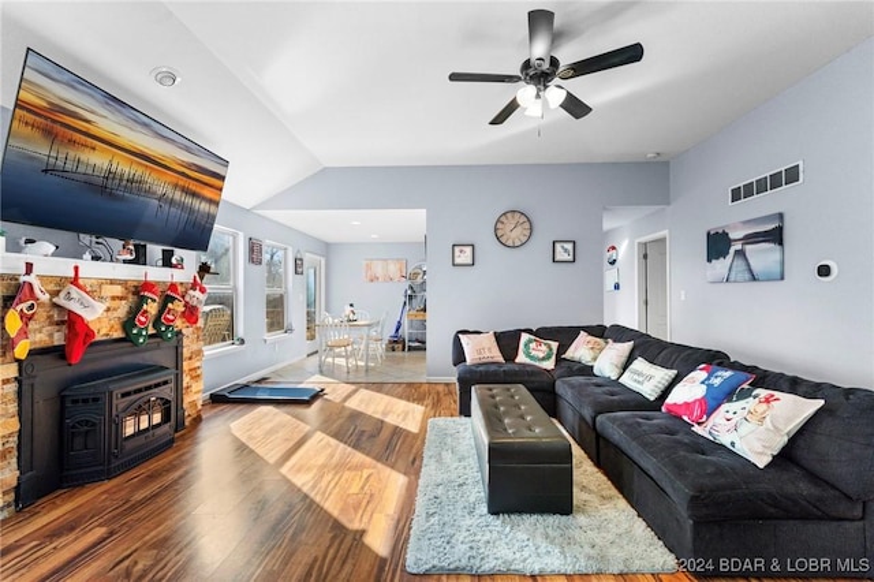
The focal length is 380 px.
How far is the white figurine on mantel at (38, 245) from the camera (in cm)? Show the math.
Edges: (19, 242), (57, 249)
True size ≈ 23.8 cm
Size in the image = √((57 - 19)² + (249 - 242)²) = 39 px
Distance from the camera = focal length × true size / size in the image = 380 × 23.8 / 39 = 231.9 cm
